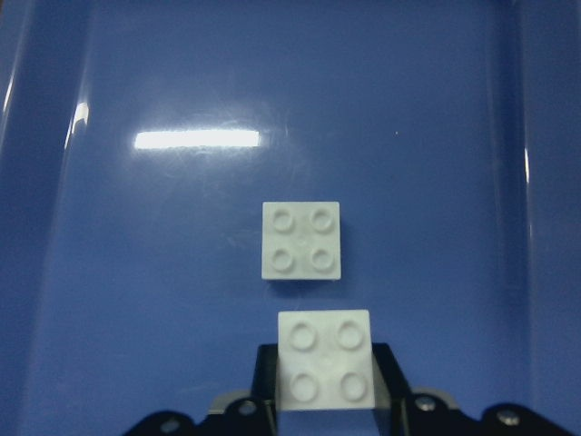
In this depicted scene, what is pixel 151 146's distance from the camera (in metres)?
0.201

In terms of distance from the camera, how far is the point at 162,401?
180 millimetres

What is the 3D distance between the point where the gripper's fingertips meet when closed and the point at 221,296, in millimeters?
56

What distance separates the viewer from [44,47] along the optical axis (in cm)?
19.4

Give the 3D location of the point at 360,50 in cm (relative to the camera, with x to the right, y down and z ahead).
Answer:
(3.4, -8.2, 20.8)

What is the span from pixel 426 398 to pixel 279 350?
52mm

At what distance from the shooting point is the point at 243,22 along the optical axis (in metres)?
0.212

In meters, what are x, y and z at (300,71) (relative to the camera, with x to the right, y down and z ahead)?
(0.004, -0.072, 0.206)

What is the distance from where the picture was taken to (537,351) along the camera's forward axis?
0.584 feet

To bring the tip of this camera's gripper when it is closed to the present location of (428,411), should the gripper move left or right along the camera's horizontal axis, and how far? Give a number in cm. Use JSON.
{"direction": "right", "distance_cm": 2.3}

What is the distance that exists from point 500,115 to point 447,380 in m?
0.124

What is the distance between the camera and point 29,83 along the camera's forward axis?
0.614 ft

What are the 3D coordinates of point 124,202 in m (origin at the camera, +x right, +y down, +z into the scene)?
(-0.078, -0.007, 0.196)

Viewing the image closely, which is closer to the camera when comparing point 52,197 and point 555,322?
point 555,322

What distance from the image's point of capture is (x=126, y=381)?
7.16 inches

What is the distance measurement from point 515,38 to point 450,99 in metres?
0.047

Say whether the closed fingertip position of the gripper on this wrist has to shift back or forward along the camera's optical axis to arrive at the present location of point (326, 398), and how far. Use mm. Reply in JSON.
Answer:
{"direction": "back", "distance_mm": 19}

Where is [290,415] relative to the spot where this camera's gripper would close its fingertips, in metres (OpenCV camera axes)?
(-0.012, 0.025, 0.018)

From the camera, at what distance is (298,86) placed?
0.205 m

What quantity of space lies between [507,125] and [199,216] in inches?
5.92

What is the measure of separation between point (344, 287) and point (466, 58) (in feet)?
0.414

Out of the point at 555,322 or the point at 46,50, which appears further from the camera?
the point at 46,50

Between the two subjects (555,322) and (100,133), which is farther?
(100,133)

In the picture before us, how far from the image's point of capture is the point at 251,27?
0.693 ft

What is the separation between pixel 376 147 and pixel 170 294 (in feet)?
0.380
